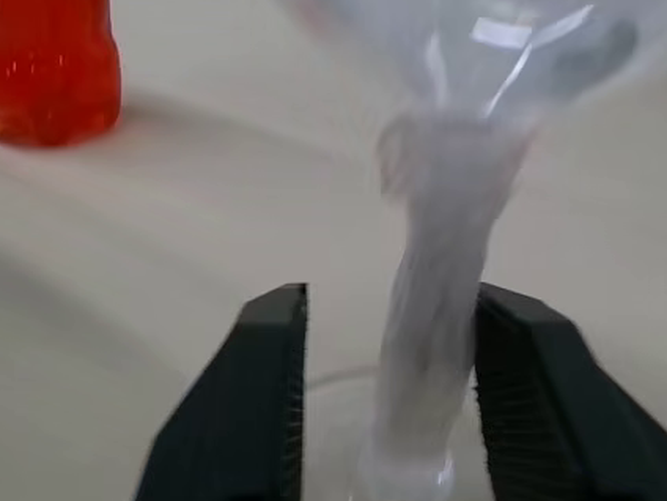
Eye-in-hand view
1. Is pixel 442,298 farther from the camera than pixel 109,100, or is it the other way around?
Pixel 109,100
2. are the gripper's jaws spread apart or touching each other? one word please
apart
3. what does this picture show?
a close-up of black gripper jaws around the pale stem of a clear, shiny object, with a bright red object in the corner.
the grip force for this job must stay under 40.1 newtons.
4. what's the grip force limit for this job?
the grip force has to stay under 40.1 newtons.
5. Compute the depth of pixel 7,156 in camera coordinates. In centimeters, please. A rough figure will do.
27 cm
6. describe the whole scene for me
two black gripper jaws reach in from the bottom, on either side of a blurry whitish stem that widens into something clear and shiny at the top. a see-through red object, maybe a bottle or a glass of something red, is partly in view at the upper left. the background is a plain pale surface with soft shadows.
7. Is the drink at 32,48 less than 19 cm from the camera?
No
